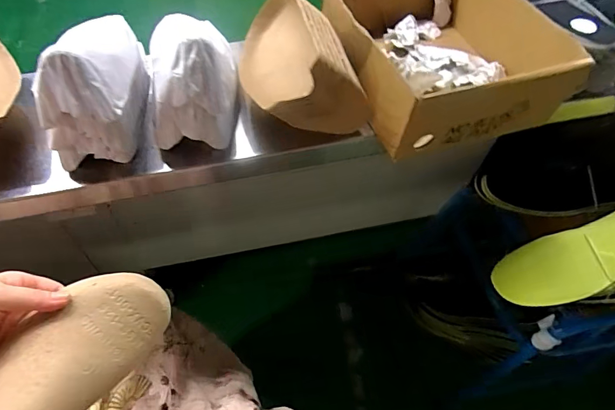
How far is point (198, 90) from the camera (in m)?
0.431
